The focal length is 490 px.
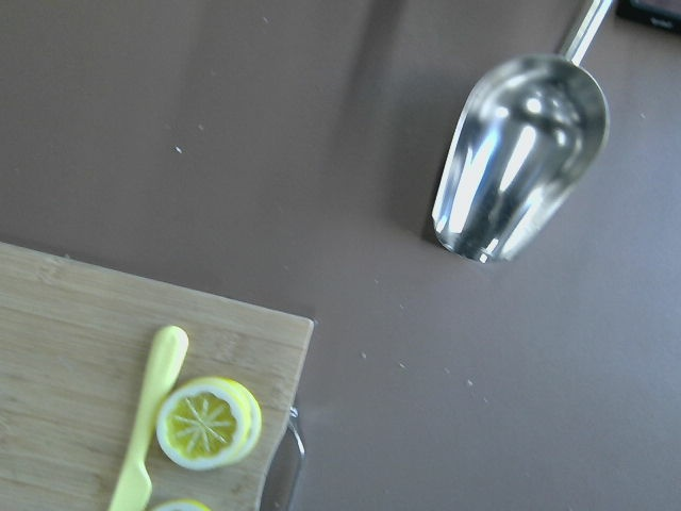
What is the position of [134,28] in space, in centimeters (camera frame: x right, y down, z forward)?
(-15.4, -16.9, 36.6)

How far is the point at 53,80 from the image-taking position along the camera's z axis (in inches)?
14.24

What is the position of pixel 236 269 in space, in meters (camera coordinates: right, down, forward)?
(-0.076, 0.012, 0.359)

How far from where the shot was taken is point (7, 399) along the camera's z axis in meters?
0.331

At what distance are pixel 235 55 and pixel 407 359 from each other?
26.0 cm

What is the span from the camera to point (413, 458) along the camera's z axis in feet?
1.173

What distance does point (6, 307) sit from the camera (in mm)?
335

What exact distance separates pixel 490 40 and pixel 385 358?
0.254 metres

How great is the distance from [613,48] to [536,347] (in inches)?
9.43

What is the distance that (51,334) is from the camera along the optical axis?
1.099ft

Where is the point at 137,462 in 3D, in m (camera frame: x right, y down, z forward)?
(-0.135, 0.139, 0.326)

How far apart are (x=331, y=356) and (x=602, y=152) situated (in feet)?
0.847

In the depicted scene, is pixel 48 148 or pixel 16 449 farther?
pixel 48 148

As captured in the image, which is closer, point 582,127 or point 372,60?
point 582,127

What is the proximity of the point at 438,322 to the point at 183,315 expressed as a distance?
18.3 centimetres

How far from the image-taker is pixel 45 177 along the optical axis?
1.173 ft

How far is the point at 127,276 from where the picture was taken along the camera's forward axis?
1.120ft

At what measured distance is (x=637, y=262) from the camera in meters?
0.373

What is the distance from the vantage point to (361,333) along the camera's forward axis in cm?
36.1

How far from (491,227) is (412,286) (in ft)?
0.234
